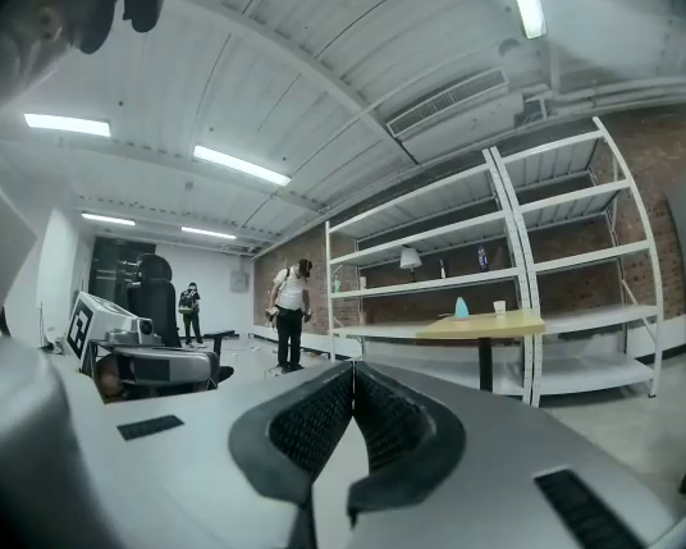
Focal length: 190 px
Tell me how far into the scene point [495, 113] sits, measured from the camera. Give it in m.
1.217 meters.

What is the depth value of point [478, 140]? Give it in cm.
161.9 centimeters.

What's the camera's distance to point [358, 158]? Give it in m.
2.467 meters.

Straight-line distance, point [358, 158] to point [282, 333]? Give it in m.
2.673 meters.

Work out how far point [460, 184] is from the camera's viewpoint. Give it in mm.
1449 millimeters.

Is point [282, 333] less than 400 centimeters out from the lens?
Yes.

